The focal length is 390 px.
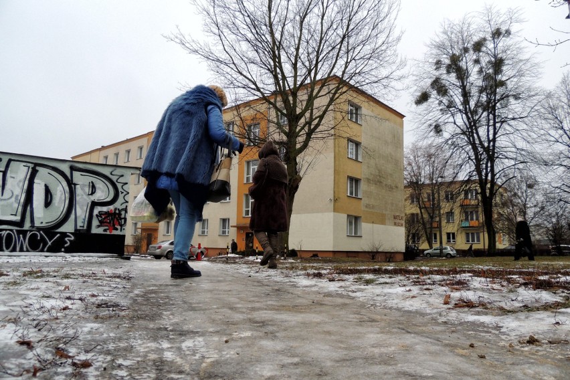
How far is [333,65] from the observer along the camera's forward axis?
54.5 ft

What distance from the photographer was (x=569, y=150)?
29.3 metres

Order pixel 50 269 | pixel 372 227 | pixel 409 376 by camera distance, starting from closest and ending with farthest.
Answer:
pixel 409 376
pixel 50 269
pixel 372 227

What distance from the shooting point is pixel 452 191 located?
85.1 feet

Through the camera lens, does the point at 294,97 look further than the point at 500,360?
Yes

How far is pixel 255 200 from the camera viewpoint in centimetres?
705

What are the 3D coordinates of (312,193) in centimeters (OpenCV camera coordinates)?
(202, 27, 2828)

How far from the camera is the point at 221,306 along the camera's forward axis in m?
2.83

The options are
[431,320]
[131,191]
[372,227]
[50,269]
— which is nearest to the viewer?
[431,320]

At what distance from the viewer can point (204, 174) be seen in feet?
14.2

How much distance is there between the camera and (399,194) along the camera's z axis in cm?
3466

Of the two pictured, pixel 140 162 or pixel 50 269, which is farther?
pixel 140 162

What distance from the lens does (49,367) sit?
1354 millimetres

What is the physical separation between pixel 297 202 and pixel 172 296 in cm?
2555

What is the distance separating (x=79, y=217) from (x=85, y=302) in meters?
9.96

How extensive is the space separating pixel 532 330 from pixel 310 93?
1517 cm

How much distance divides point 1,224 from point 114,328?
34.8 feet

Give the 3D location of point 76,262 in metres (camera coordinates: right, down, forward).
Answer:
(-4.22, 1.47, 7.88)

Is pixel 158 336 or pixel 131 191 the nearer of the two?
pixel 158 336

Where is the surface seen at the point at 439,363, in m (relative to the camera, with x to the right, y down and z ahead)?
(0.66, 0.74, 1.66)

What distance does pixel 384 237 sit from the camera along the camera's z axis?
31.7 m

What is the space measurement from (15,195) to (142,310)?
10197 mm

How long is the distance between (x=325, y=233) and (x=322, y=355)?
2558cm
